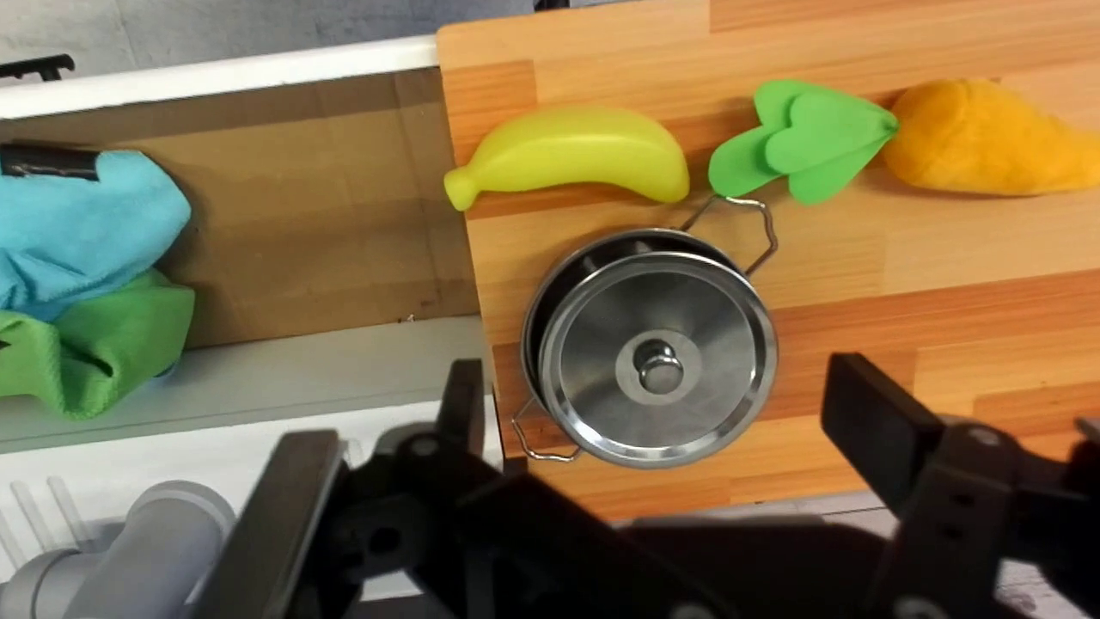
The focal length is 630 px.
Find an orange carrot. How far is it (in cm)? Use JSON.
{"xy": [988, 142], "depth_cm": 23.3}
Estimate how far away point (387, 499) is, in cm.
10.2
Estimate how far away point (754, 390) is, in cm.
26.2
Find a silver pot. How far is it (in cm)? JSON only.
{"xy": [534, 327], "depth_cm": 26.6}
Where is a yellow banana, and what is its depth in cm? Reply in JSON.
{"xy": [584, 155], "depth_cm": 24.1}
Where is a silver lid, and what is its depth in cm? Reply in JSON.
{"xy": [593, 344], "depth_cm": 26.3}
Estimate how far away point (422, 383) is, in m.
0.339
